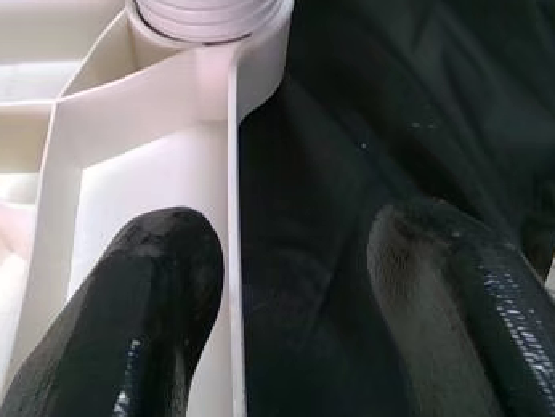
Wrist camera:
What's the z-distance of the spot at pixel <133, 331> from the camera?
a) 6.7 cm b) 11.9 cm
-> a)
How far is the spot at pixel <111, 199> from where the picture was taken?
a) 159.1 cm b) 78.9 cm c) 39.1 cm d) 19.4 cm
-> d)
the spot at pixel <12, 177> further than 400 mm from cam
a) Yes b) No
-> b)
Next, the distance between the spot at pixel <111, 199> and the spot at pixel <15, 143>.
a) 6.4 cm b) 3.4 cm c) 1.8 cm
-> b)
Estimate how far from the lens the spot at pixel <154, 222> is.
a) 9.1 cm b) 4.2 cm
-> a)
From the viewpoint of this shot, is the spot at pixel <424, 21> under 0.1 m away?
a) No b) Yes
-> a)
